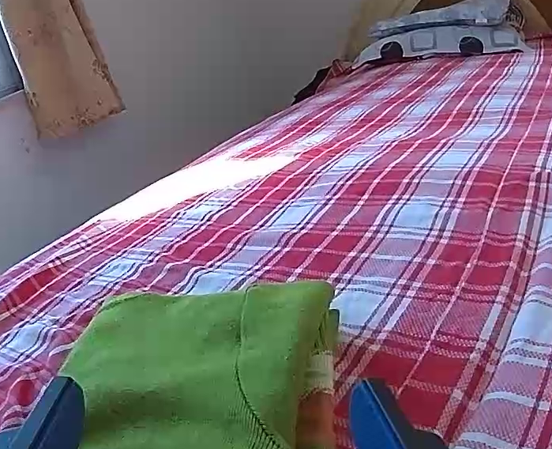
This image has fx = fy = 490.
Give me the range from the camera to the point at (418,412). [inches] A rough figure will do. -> 11 in.
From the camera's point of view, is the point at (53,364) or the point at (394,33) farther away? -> The point at (394,33), by depth.
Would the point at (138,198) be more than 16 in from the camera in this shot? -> yes
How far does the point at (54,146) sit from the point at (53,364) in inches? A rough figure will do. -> Just about 52 in.
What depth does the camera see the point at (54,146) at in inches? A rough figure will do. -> It's about 62 in away.
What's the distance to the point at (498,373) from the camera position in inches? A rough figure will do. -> Somewhere near 11 in.
